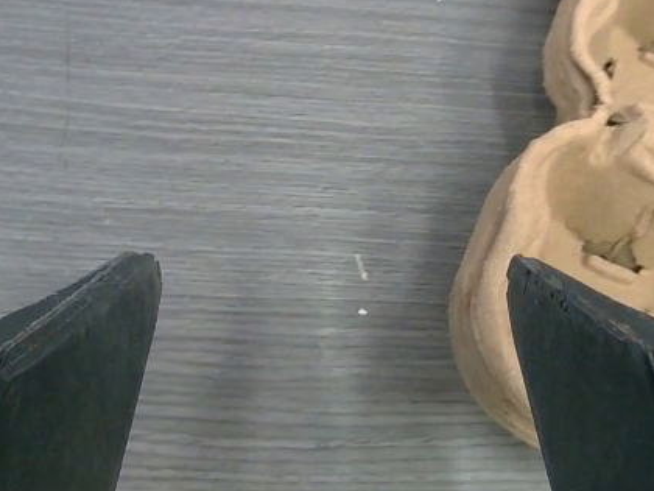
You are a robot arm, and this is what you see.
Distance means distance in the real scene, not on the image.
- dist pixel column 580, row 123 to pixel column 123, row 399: 0.155 m.
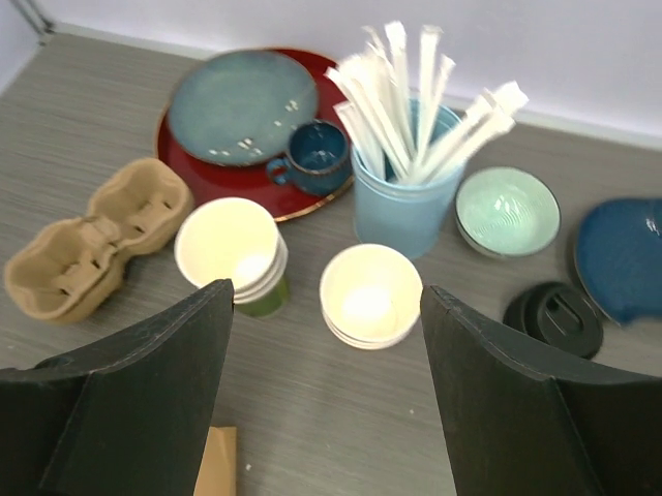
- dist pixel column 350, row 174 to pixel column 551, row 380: 0.451 m.
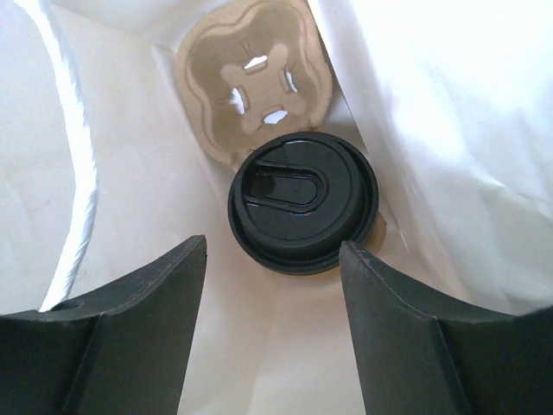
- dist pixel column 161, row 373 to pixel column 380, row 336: 0.062 m.
